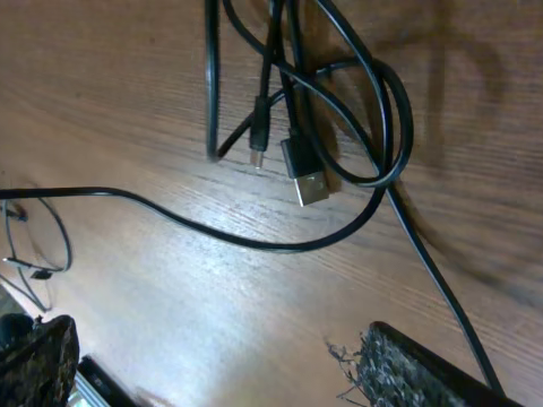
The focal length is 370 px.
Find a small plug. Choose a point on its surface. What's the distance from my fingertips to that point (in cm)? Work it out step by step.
Where the fingertips would meet: at (223, 337), depth ≈ 9.5 cm
Small plug: at (303, 163), depth ≈ 15.0 cm
Ahead = object depth − fingertip depth = 15.0 − 9.5 = 5.5 cm
Right of the fingertips ≈ 3.3 cm
Down from the fingertips ≈ -5.1 cm
Distance = √(ahead² + right² + down²) = √(5.5² + 3.3² + (-5.1)²) = 8.2 cm
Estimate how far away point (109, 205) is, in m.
0.290
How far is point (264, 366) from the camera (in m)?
0.227
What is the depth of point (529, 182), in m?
0.108
